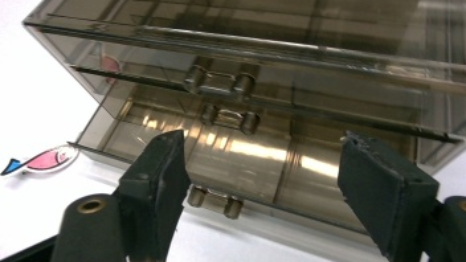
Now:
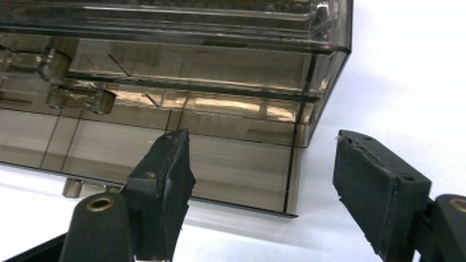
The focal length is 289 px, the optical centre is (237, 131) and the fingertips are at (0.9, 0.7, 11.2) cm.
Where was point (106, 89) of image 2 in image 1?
[259, 113]
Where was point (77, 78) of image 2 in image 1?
[253, 100]
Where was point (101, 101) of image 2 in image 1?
[251, 122]
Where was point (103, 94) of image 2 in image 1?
[254, 117]
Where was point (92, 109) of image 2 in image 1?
[239, 128]
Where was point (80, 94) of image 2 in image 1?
[227, 116]
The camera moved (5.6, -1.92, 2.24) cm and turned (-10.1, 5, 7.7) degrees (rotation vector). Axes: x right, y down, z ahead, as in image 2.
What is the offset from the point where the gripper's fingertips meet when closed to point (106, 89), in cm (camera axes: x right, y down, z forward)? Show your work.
Same point in image 1: (259, 113)
Lens distortion: small
Without the rotation = (259, 113) rotated by (10.1, -5, -7.7) degrees = (228, 60)
Disparity in x = 228 - 106 = 122 px
Pixels from centre = 228 - 237 = -9 px
Depth = (focal length * move right - pixels from centre * move ahead) / disparity = (289 * 5.6 - (-9) * 2.24) / 122 = (1618.4 - (-20.16)) / 122 = 1638.56 / 122 = 13.4 cm
Right of the camera = (x - centre x) * depth / focal length = (106 - 237) * 13.4 / 289 = -6.1 cm
Down from the camera = (y - centre y) * depth / focal length = (89 - 131) * 13.4 / 289 = -1.9 cm
Offset = (right, down, depth) - fingertips = (-6.1, -1.9, 13.4) - (0.9, 0.7, 11.2) = (-7.0, -2.6, 2.2) cm
Between the fingers? no
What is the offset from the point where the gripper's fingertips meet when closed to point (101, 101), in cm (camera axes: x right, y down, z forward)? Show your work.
Same point in image 1: (251, 122)
Lens distortion: small
Without the rotation = (251, 122) rotated by (10.1, -5, -7.7) degrees = (221, 70)
Disparity in x = 221 - 101 = 120 px
Pixels from centre = 221 - 237 = -16 px
Depth = (focal length * move right - pixels from centre * move ahead) / disparity = (289 * 5.6 - (-16) * 2.24) / 120 = (1618.4 - (-35.84)) / 120 = 1654.24 / 120 = 13.8 cm
Right of the camera = (x - centre x) * depth / focal length = (101 - 237) * 13.8 / 289 = -6.5 cm
Down from the camera = (y - centre y) * depth / focal length = (101 - 131) * 13.8 / 289 = -1.4 cm
Offset = (right, down, depth) - fingertips = (-6.5, -1.4, 13.8) - (0.9, 0.7, 11.2) = (-7.4, -2.1, 2.6) cm
Between the fingers? no
